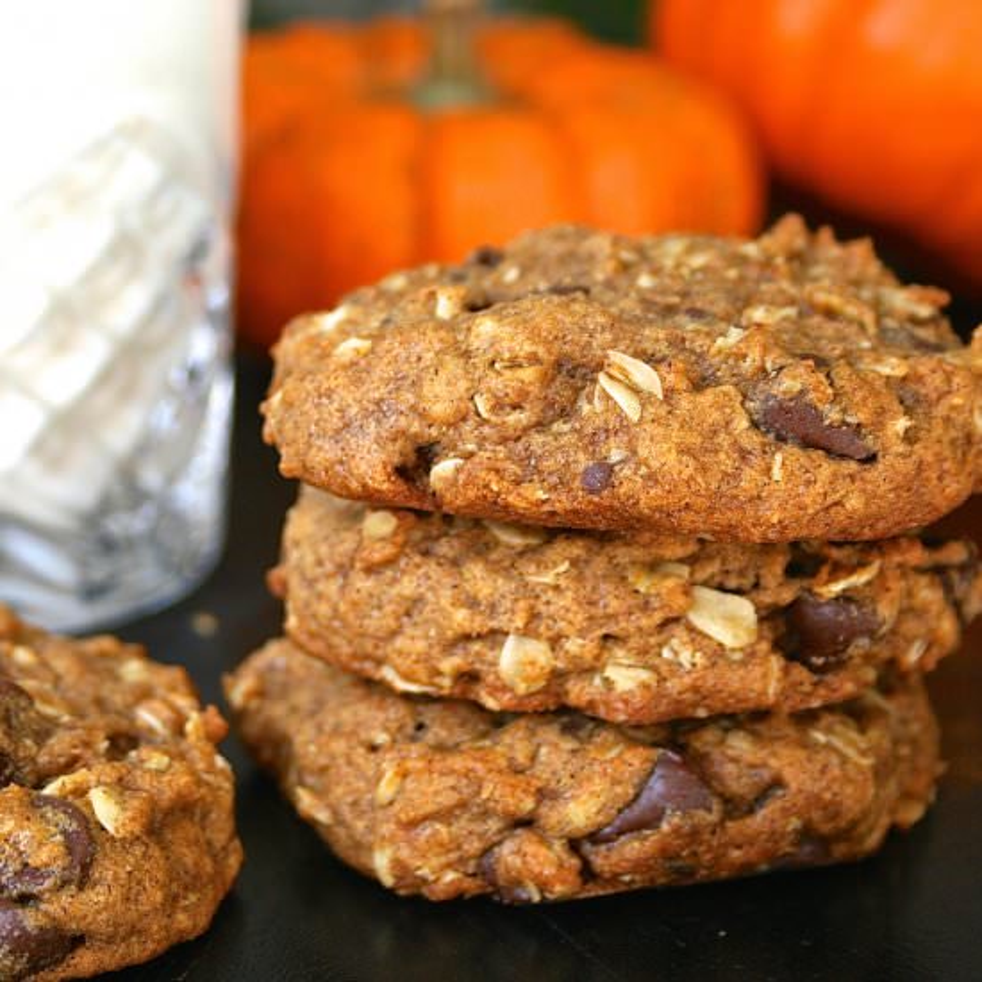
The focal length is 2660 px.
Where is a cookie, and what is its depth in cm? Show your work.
Position in the image: (575, 786)
Edges: (259, 759), (929, 797)
Size in pixels = sqrt((929 - 259)**2 + (797 - 759)**2) = 671 px
True size ~ 6.5 cm
Distance = focal length * true size / size in pixels = 2660 * 6.5 / 671 = 25.8 cm
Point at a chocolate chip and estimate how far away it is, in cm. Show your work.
Position in the image: (659, 798)
Edges: (593, 841), (697, 775)
Size in pixels = sqrt((697 - 593)**2 + (841 - 775)**2) = 123 px
True size ~ 1.2 cm
Distance = focal length * true size / size in pixels = 2660 * 1.2 / 123 = 26.0 cm
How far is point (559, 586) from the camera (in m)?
0.250
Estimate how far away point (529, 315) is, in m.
0.248
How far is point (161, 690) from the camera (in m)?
0.272
